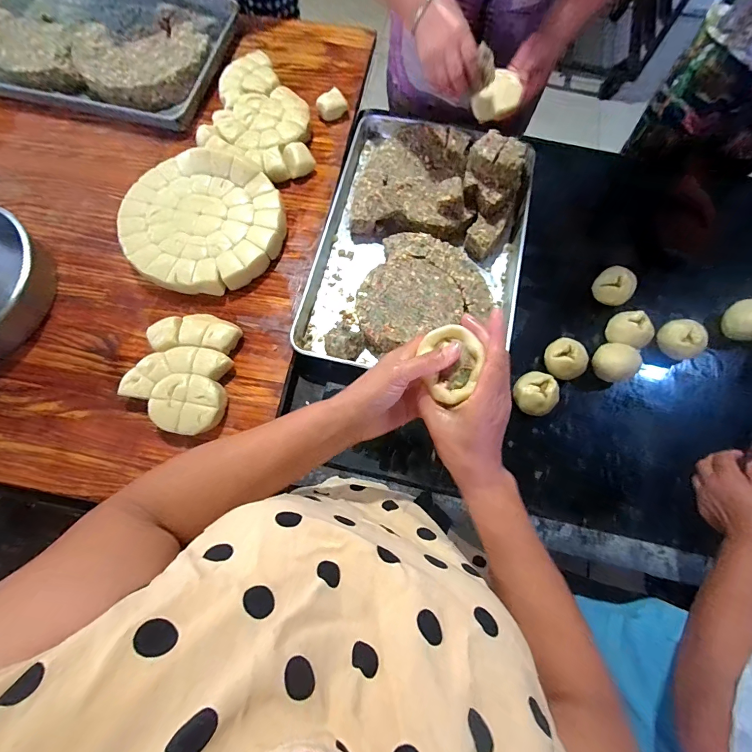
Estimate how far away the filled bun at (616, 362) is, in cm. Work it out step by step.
Edges: (590, 362), (642, 362)
Actual span: about 9.6 cm
Apparent span = 642 - 590 = 52 px
Focal length: about 370 px
Distance = focal length * actual span / apparent span = 370 * 9.6 / 52 = 68.3 cm
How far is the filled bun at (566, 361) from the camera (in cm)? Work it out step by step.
Edges: (543, 358), (589, 358)
Actual span: about 8.6 cm
Apparent span = 589 - 543 = 46 px
Distance = focal length * actual span / apparent span = 370 * 8.6 / 46 = 69.2 cm
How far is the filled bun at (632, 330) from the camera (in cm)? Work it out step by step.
Edges: (604, 330), (654, 330)
Actual span: about 9.5 cm
Apparent span = 654 - 604 = 50 px
Distance = focal length * actual span / apparent span = 370 * 9.5 / 50 = 70.3 cm
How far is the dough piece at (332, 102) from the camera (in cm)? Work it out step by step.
Edges: (318, 115), (345, 98)
Actual span: about 7.2 cm
Apparent span = sqrt((345 - 318)^2 + (115 - 98)^2) = 32 px
Distance = focal length * actual span / apparent span = 370 * 7.2 / 32 = 83.2 cm
